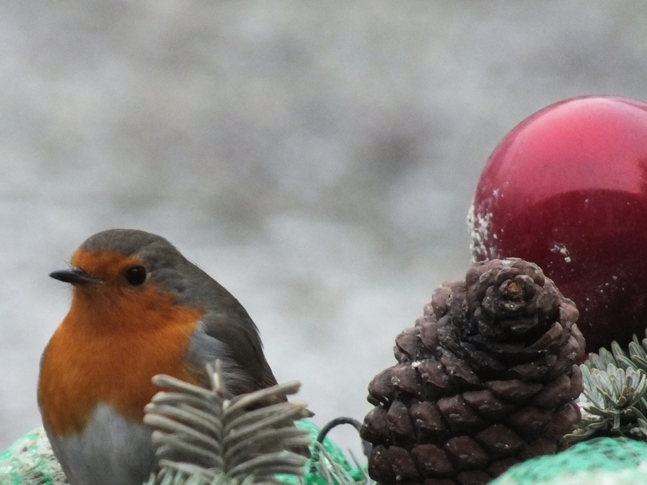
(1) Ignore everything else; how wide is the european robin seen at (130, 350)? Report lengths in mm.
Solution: The real-world width of the european robin seen at (130, 350) is close to 76 mm.
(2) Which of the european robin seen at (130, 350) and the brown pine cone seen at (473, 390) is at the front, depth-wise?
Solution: Between the european robin seen at (130, 350) and the brown pine cone seen at (473, 390), the one that comes first in depth is the brown pine cone.
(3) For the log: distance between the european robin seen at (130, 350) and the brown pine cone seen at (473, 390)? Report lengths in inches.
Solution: In the real scene, the european robin seen at (130, 350) and the brown pine cone seen at (473, 390) are separated by 5.5 in, point to point.
